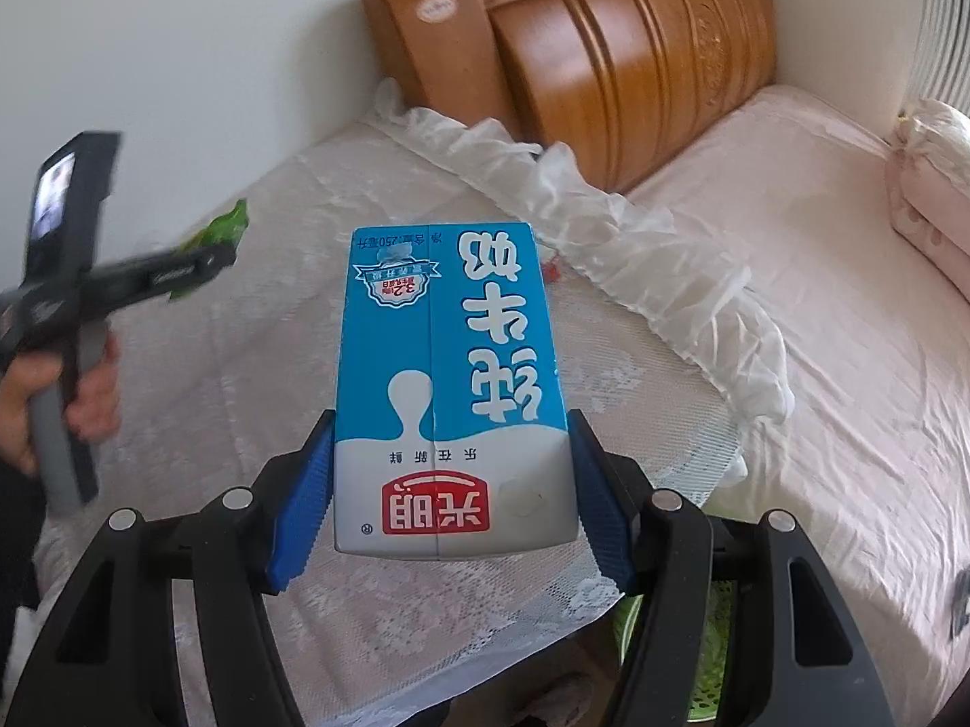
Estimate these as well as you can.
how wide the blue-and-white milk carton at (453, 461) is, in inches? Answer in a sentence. The blue-and-white milk carton at (453, 461) has a width of 2.2 in.
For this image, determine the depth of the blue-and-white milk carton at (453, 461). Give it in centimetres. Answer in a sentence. The z-distance from the camera to the blue-and-white milk carton at (453, 461) is 9.1 cm.
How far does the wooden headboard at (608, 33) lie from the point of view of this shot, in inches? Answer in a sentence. The wooden headboard at (608, 33) appears at a camera distance of 21.6 in.
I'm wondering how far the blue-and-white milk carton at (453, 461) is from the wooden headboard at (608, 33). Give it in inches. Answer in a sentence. distance from the wooden headboard at (608, 33) to the blue-and-white milk carton at (453, 461) is roughly 28.6 in
